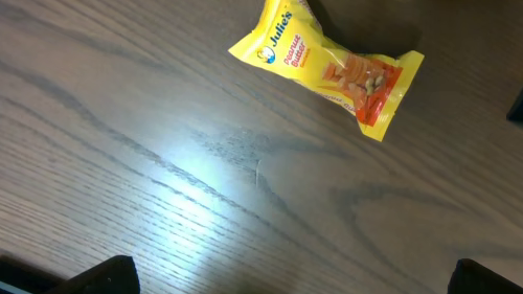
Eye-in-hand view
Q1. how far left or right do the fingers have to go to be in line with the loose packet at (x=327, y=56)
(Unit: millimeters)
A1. 23 mm right

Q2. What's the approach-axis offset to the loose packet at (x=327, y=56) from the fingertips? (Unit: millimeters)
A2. 146 mm

